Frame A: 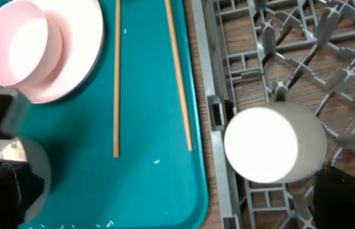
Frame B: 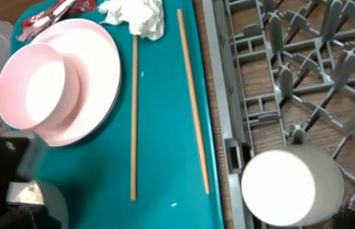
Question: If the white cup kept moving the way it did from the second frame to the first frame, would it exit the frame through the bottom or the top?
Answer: the top

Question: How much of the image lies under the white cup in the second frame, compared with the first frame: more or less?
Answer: less

